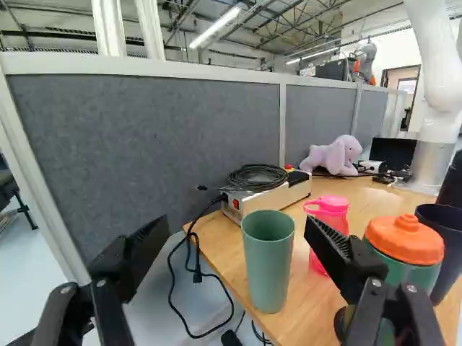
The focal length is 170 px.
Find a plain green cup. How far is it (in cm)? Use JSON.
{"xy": [268, 230], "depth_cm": 32.7}
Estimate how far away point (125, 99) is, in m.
0.43
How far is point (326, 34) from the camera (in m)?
5.20
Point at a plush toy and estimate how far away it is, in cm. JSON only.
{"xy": [334, 156], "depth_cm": 80.2}
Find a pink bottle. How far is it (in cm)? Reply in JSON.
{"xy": [330, 213], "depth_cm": 31.7}
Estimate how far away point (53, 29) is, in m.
3.34
